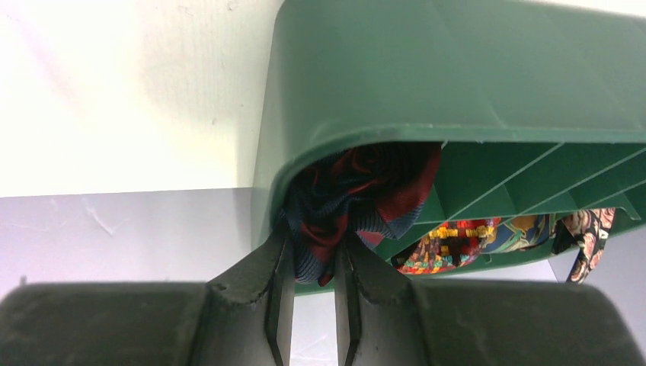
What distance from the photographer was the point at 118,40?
0.135 meters

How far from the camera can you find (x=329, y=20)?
107mm

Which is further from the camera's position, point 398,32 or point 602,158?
point 602,158

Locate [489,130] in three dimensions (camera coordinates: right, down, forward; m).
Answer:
(0.046, -0.014, 0.090)

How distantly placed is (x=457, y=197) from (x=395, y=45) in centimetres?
12.0

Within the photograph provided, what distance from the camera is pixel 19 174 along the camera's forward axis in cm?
20.6

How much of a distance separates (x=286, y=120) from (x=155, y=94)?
0.102 metres

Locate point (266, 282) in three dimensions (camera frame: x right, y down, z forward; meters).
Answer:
(-0.012, 0.023, 0.076)

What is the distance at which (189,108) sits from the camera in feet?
0.582

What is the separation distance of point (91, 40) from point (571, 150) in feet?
0.810

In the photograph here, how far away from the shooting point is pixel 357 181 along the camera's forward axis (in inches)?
4.98

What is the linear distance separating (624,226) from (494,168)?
0.625ft

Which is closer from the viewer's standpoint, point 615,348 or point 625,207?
point 615,348

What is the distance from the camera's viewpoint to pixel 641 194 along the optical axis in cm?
25.5

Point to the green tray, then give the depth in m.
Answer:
(457, 68), 0.104 m

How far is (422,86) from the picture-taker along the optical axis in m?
0.094

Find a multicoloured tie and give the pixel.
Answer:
(449, 243)

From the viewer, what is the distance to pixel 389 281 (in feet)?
0.252

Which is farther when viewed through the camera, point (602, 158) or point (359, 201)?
point (602, 158)
